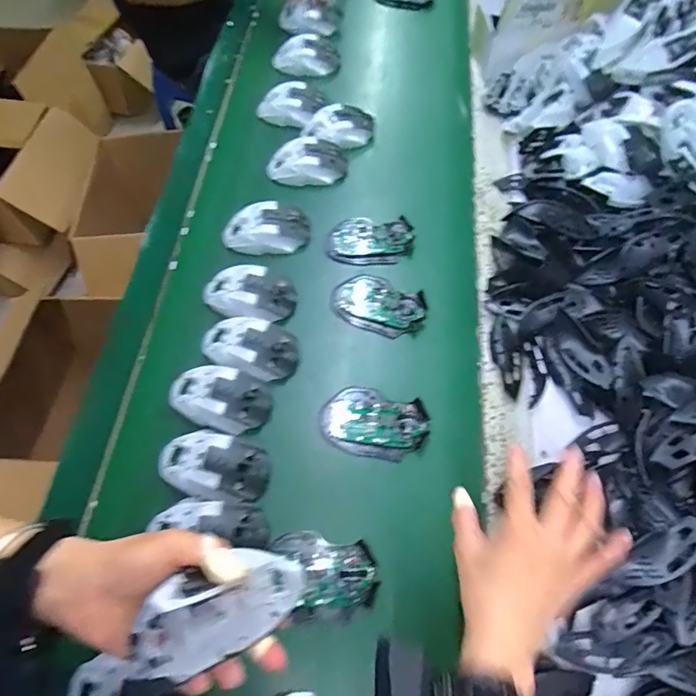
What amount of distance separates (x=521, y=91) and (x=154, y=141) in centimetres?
101.9

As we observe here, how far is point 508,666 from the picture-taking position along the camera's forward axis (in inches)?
11.77

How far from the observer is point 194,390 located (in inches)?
19.66

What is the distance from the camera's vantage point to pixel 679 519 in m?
0.42

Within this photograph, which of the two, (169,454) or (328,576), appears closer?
(328,576)

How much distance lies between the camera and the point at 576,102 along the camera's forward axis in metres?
0.67

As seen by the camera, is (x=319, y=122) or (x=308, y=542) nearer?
(x=308, y=542)

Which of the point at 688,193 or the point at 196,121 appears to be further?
the point at 196,121

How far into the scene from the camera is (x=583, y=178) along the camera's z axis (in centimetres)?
59.2

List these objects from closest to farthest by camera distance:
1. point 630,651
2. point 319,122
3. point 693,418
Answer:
point 630,651, point 693,418, point 319,122

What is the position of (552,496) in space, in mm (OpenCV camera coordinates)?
(158, 115, 354)

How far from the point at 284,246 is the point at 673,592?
54.7 centimetres

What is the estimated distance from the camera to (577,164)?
1.978 feet

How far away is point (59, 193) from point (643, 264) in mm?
1299

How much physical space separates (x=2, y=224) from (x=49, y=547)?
1.34 meters

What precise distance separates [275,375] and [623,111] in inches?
21.61

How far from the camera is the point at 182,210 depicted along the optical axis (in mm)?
648

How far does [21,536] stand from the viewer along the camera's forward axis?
1.003 ft

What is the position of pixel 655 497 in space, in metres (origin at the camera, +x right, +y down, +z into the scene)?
(0.291, 0.141, 0.432)

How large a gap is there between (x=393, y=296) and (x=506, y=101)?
0.38m

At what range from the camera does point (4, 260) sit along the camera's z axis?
1.35 meters

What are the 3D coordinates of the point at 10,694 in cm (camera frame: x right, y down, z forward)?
(-34.6, 35.5, 46.8)

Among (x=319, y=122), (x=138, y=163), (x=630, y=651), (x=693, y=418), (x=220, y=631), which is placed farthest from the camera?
(x=138, y=163)
